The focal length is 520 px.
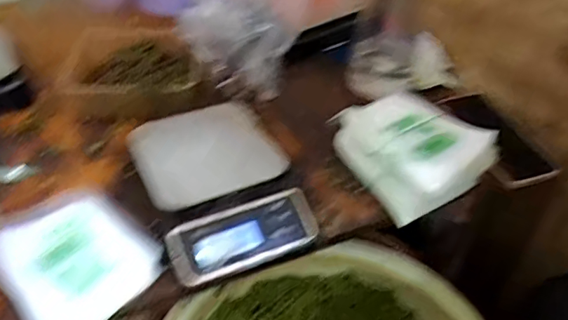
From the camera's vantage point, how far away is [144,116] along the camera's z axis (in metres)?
0.65

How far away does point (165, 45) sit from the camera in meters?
0.77

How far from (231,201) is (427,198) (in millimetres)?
206

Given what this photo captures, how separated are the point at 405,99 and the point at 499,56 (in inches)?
5.61

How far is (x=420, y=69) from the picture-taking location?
0.78 metres

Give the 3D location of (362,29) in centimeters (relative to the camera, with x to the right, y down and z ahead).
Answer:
(10.8, -17.9, 71.4)

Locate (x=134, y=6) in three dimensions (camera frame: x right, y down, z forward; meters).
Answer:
(-0.253, -0.259, 0.882)

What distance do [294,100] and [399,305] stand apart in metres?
0.31

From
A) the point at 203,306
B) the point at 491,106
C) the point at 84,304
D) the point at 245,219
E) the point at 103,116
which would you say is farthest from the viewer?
the point at 491,106

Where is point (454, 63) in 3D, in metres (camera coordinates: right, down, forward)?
(0.245, -0.138, 0.748)

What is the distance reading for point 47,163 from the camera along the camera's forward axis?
63.4 cm

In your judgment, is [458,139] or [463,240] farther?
[463,240]

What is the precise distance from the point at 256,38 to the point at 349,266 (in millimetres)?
323

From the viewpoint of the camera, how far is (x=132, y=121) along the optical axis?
658 mm

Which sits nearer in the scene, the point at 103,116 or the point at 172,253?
the point at 172,253

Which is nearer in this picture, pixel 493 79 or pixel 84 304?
pixel 84 304

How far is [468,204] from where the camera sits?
71.5 centimetres

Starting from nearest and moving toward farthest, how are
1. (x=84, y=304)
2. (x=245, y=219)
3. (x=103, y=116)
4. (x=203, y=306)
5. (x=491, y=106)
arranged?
(x=84, y=304) < (x=245, y=219) < (x=203, y=306) < (x=103, y=116) < (x=491, y=106)

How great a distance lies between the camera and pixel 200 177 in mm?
547

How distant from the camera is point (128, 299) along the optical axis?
1.592 feet

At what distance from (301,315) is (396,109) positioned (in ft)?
0.90

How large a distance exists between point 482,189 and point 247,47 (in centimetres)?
36.6

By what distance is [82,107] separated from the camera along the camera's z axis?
654mm
